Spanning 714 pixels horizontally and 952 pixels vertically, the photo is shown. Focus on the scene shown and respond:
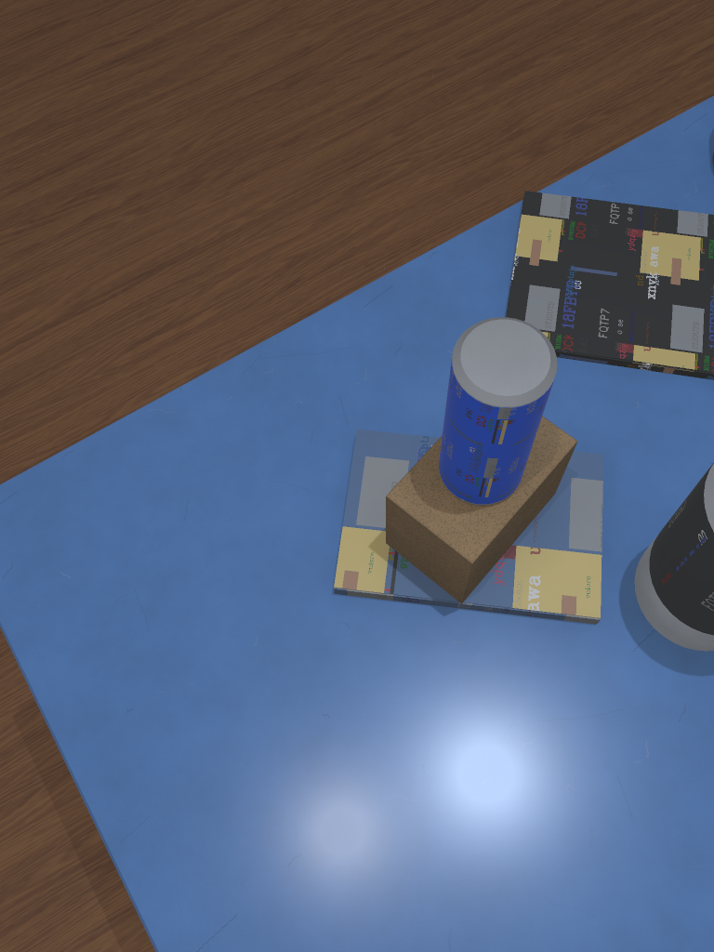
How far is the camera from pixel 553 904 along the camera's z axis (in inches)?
22.13

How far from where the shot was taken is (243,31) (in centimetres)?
210.2

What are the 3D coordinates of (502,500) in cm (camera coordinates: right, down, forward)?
(9.1, 1.5, 56.6)

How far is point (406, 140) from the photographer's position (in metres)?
1.95

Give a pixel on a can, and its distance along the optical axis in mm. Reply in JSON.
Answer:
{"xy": [494, 407], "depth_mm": 449}

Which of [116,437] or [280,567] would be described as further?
[116,437]

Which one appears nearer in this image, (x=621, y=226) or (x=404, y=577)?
(x=404, y=577)

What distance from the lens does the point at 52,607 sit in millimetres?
651

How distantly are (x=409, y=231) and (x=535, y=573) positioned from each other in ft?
4.38

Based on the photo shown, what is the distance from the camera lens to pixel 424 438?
26.94 inches

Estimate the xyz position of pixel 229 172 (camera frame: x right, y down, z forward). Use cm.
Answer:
(-27.2, -64.7, 192.6)

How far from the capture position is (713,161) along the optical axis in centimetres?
79.3

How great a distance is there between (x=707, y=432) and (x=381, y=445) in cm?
25.1

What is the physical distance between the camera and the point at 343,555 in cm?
64.7

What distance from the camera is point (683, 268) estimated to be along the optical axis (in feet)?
2.45

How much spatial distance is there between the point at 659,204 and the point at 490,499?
1.267 ft

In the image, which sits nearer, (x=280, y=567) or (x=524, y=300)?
(x=280, y=567)

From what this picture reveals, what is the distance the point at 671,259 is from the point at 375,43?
1569 millimetres
